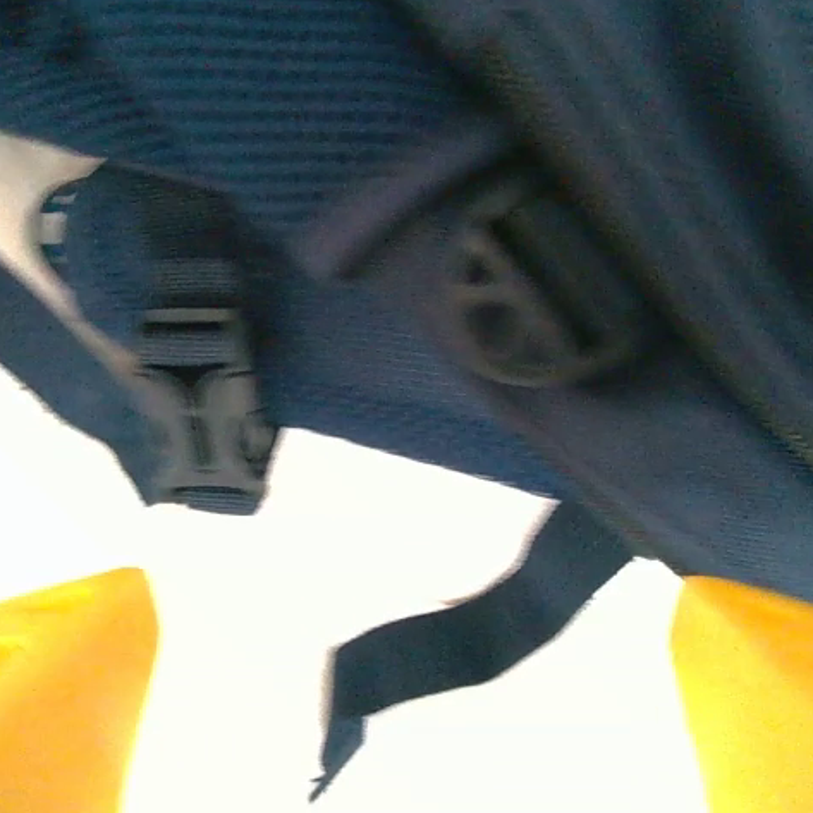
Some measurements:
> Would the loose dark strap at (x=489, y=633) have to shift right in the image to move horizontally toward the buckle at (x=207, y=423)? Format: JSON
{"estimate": "no"}
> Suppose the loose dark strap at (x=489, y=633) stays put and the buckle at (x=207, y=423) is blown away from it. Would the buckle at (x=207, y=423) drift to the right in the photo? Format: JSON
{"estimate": "no"}
